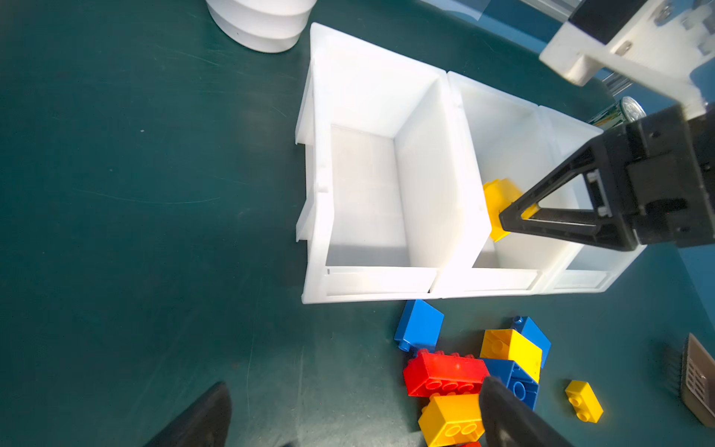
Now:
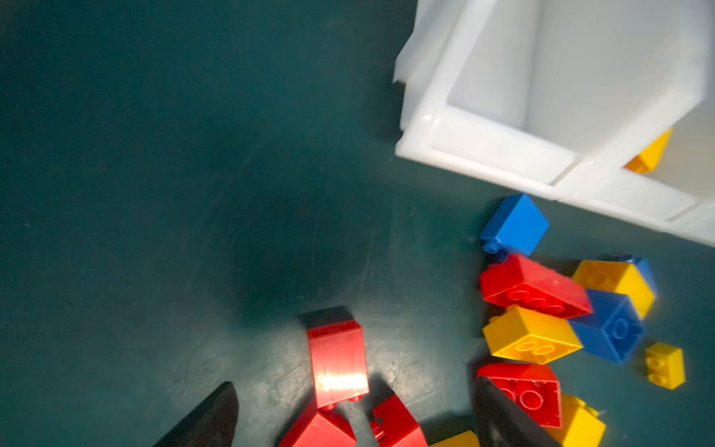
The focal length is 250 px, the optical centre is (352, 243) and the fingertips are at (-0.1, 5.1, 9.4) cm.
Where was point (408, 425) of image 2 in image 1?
out of view
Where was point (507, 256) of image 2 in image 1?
[417, 352]
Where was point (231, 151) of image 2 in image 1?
[164, 332]
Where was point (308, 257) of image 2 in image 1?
[244, 406]
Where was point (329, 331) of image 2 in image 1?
out of view
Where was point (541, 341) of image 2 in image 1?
[461, 423]
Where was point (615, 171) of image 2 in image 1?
[469, 271]
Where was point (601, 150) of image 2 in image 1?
[447, 264]
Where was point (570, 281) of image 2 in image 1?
[471, 359]
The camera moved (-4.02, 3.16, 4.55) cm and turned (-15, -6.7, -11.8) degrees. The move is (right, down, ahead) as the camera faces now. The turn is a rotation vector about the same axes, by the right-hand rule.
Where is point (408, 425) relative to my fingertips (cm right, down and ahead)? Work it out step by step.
Match in image 1: out of view, so can't triangulate
Depth ≈ 15.0 cm
Right of the camera ≈ 3.3 cm
Down from the camera ≈ 10.2 cm
Offset = (right, down, depth) - fingertips = (3.3, 10.2, 15.0) - (-0.1, 5.1, 9.4) = (3.4, 5.1, 5.6) cm
Would closing now pinch that exact spot? no
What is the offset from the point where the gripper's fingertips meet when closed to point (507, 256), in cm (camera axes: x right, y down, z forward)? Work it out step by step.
Match in image 1: (417, 352)
Lens distortion: small
Without the rotation = (417, 352) rotated by (15, 6.7, 11.8) degrees = (426, 296)
Disparity in x = 426 - 507 = -81 px
Pixels from centre = 426 - 352 = 74 px
Depth = (focal length * move right - pixels from centre * move ahead) / disparity = (250 * (-4.02) - 74 * 4.55) / (-81) = (-1005 - 336.7) / (-81) = -1341.7 / (-81) = 16.6 cm
Right of the camera = (x - centre x) * depth / focal length = (507 - 352) * 16.6 / 250 = 10.3 cm
Down from the camera = (y - centre y) * depth / focal length = (256 - 243) * 16.6 / 250 = 0.9 cm
Offset = (right, down, depth) - fingertips = (10.3, 0.9, 16.6) - (-0.1, 5.1, 9.4) = (10.4, -4.2, 7.2) cm
Would closing now pinch that exact spot? no
